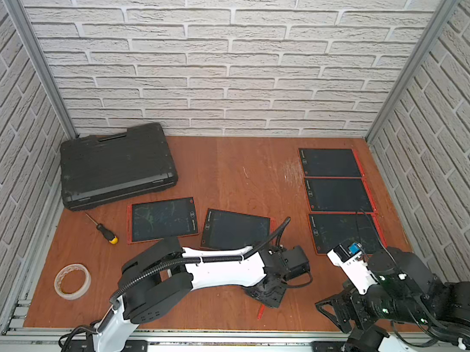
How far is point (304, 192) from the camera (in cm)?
106.5
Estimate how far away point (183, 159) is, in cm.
112.3
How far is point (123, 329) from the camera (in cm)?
56.5
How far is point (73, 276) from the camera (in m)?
0.88
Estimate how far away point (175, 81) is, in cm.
108.4
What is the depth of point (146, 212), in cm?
101.2
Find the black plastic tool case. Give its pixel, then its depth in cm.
(137, 160), 108.0 cm
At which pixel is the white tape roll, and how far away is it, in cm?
(66, 268), 87.9 cm
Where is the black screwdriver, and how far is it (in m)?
(113, 239), 0.933 m
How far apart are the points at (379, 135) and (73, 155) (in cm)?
115.4
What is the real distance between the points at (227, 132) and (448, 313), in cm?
93.0
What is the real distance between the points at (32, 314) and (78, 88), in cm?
72.7
